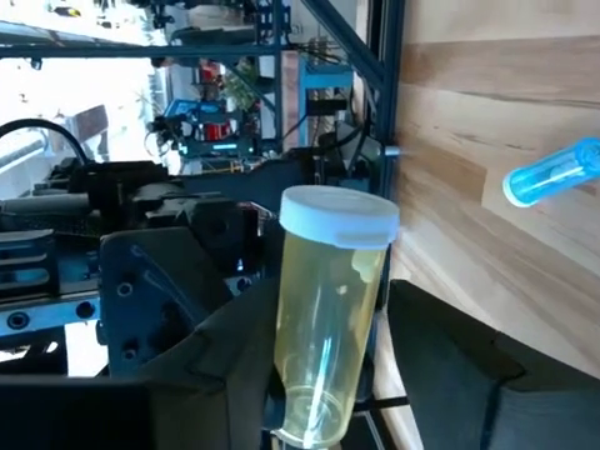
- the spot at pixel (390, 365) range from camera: 0.611 metres
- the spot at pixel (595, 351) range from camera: 0.246 metres
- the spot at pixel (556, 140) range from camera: 0.265 metres
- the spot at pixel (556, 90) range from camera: 0.262 metres
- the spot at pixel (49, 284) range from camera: 0.148 metres
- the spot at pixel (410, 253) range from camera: 0.509 metres
